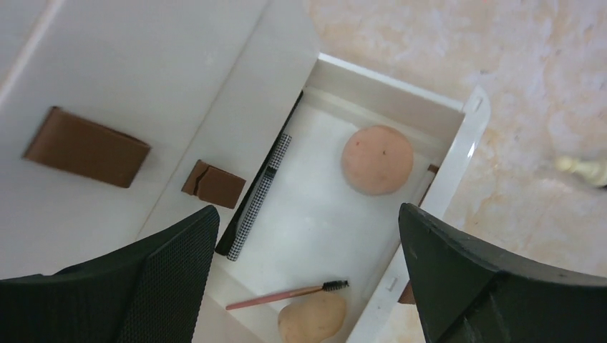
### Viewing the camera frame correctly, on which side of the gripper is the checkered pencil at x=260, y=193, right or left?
Left

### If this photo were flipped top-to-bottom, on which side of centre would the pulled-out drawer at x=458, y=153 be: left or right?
Right

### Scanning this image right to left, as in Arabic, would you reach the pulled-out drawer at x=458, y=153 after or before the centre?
Before

